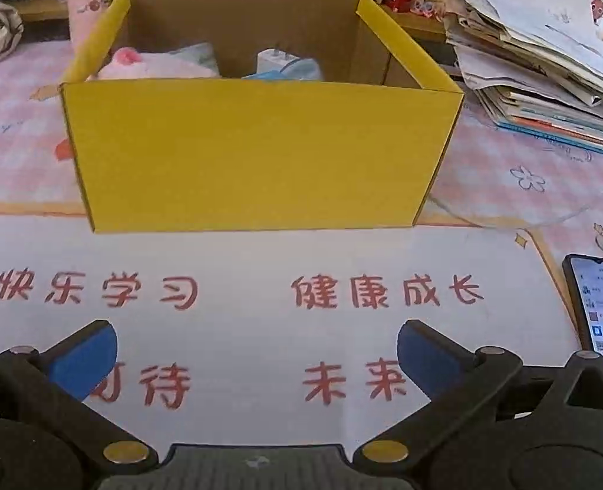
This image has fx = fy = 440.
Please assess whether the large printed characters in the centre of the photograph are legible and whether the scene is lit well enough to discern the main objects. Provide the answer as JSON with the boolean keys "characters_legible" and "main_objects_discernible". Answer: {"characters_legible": true, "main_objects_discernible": true}
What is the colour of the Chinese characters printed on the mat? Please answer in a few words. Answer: Red.
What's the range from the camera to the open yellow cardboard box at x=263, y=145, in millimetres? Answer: Roughly 256 mm
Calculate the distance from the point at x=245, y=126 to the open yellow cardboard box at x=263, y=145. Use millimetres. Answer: Roughly 18 mm
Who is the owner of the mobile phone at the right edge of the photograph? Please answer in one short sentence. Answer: The owner of the phone cannot be determined from the photograph.
